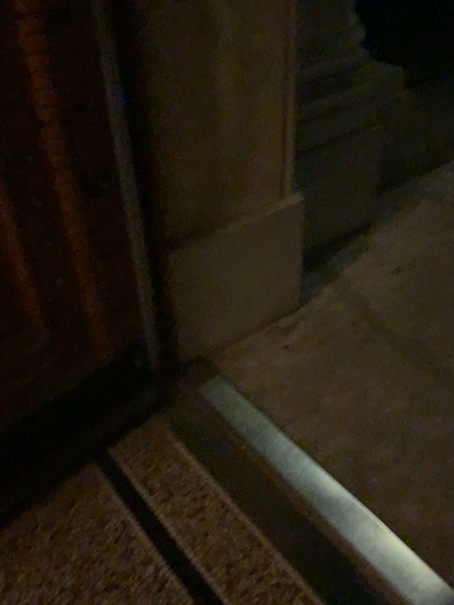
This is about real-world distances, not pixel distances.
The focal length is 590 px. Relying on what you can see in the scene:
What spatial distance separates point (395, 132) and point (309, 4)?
3.60ft

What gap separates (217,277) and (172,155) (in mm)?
462

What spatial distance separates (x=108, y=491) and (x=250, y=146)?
111cm

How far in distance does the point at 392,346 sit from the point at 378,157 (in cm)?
124

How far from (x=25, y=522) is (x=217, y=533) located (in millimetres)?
518

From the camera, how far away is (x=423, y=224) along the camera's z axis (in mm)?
2867

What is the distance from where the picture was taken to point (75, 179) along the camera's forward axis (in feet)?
4.53

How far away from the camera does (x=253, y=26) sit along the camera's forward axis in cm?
164

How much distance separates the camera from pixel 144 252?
173 centimetres

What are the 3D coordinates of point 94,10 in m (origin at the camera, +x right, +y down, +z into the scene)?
(-0.29, -0.63, 1.29)

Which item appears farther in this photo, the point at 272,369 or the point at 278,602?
the point at 272,369

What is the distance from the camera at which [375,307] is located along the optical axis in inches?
92.2

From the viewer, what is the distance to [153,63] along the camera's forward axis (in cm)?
151

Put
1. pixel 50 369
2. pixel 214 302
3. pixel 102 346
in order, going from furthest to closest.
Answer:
pixel 214 302
pixel 102 346
pixel 50 369

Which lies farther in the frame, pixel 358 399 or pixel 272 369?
pixel 272 369

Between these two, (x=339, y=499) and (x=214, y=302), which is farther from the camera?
(x=214, y=302)

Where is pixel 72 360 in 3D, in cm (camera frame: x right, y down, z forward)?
(-42, 16, 159)

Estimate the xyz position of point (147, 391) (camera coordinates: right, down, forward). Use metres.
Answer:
(-0.26, 0.29, 1.93)

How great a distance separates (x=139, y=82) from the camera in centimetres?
150

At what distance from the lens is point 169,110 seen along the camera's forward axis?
1.60 m

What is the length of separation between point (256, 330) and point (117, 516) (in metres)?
0.88

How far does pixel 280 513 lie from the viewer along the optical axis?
1.57 metres

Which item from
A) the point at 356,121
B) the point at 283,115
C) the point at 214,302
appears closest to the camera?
the point at 283,115
